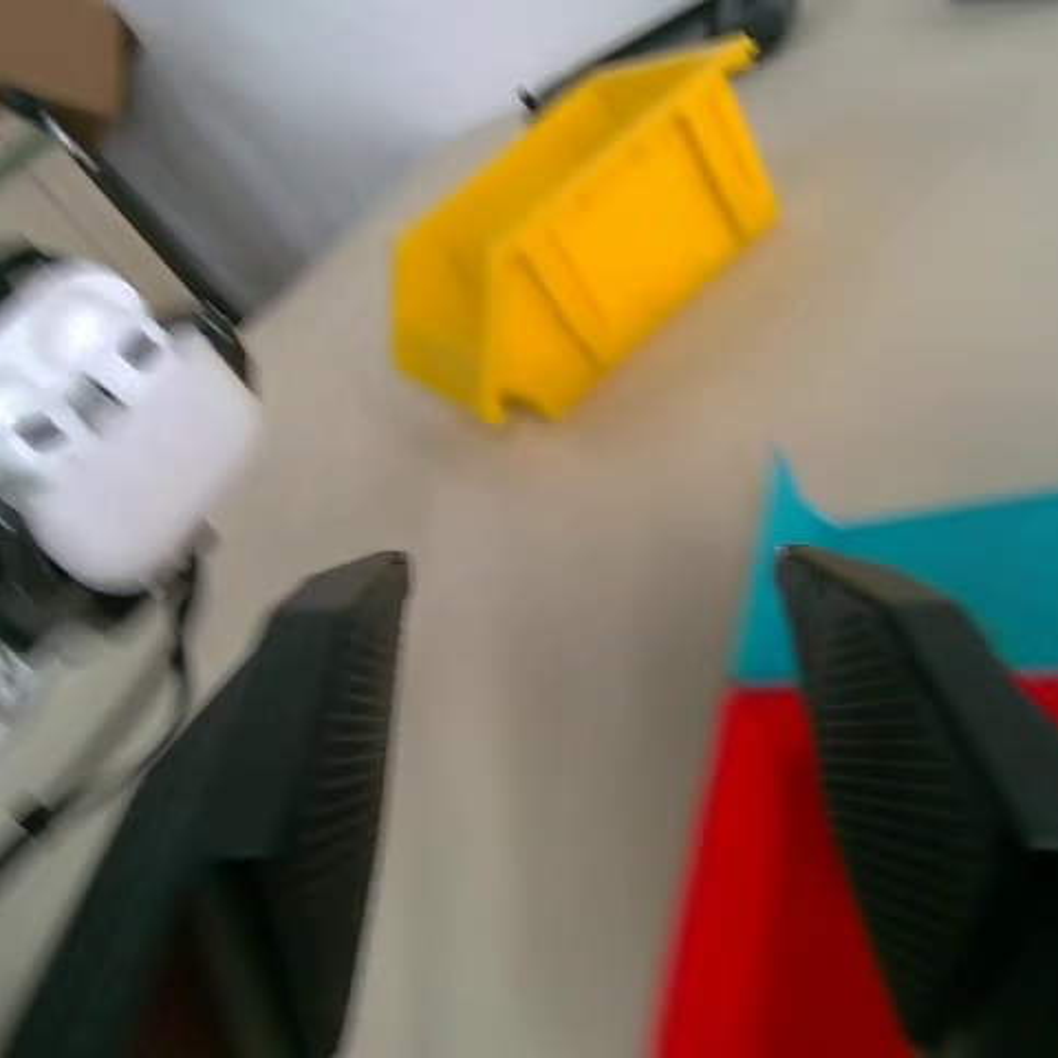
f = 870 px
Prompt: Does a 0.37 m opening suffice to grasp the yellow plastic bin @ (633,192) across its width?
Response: yes

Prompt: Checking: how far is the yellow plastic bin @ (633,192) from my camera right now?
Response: 0.349 m

